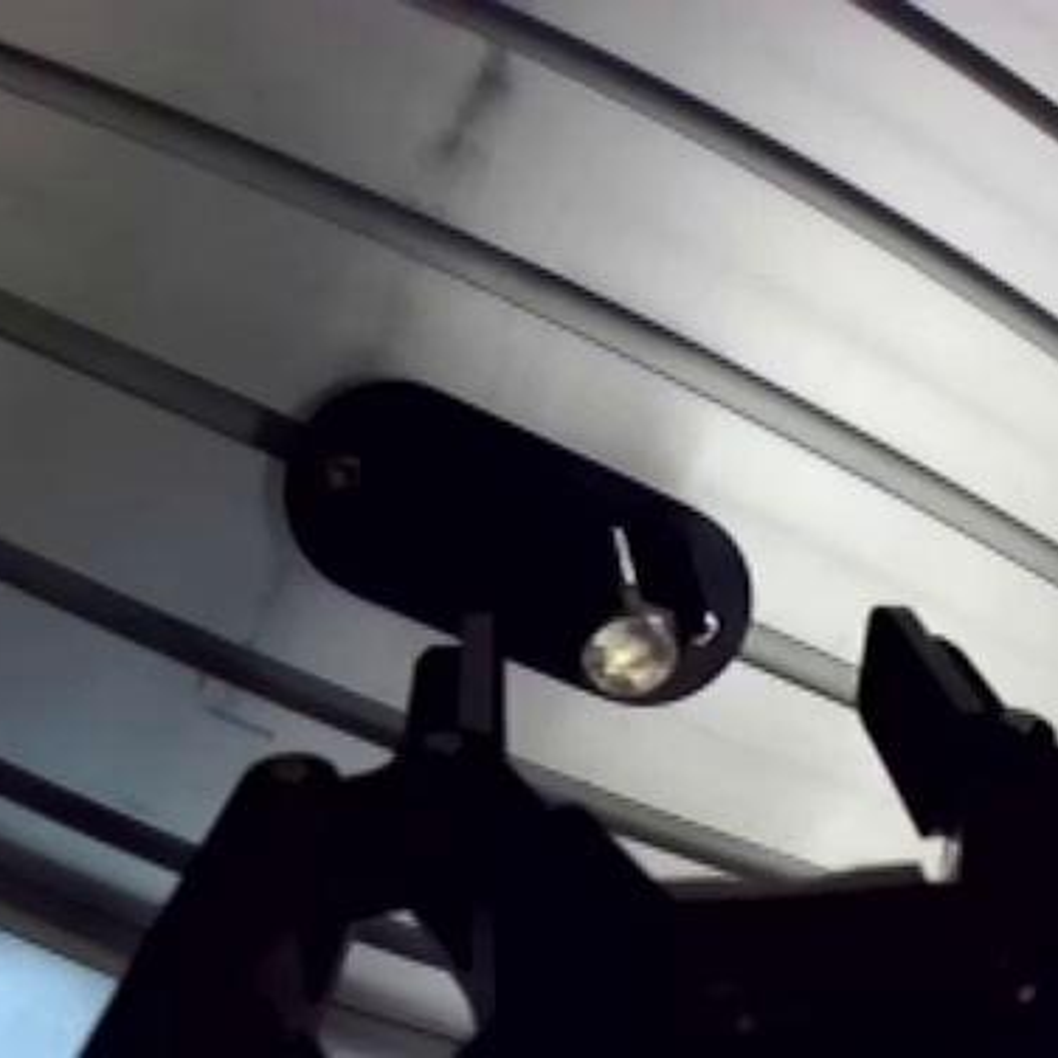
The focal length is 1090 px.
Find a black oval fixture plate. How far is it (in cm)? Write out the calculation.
Location: (451, 516)
Endpoints: (294, 447), (739, 645)
Span in pixels = sqrt((739 - 294)**2 + (645 - 447)**2) = 487 px
Actual span ~ 10.4 cm
Depth = focal length * actual span / span in pixels = 1090 * 10.4 / 487 = 23.3 cm
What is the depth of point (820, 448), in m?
0.243
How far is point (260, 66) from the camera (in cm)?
20.7
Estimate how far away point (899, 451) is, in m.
0.238
